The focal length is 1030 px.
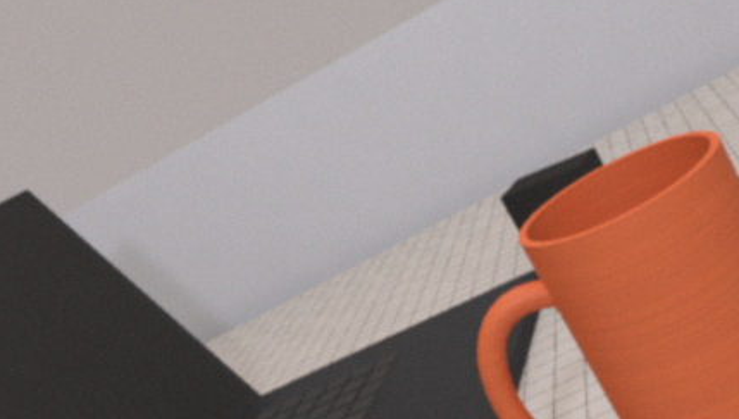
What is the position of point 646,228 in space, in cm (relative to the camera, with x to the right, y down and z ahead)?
(8.3, 0.5, 30.1)

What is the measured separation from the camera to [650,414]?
0.325 meters

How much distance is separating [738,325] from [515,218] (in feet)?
1.213

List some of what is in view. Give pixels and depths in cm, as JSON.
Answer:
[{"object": "mug", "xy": [677, 335], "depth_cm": 30.8}]

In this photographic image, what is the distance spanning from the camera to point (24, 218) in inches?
28.39

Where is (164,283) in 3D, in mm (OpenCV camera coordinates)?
(-211, 78, 1104)

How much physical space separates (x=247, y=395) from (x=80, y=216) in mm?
432

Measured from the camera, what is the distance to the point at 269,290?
3.559 feet

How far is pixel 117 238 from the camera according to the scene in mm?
1099

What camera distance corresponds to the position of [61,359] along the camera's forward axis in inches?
25.60

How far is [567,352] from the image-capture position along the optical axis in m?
0.536

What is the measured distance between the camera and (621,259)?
0.306m

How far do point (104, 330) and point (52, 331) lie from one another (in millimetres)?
39

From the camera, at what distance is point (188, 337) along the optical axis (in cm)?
74.4
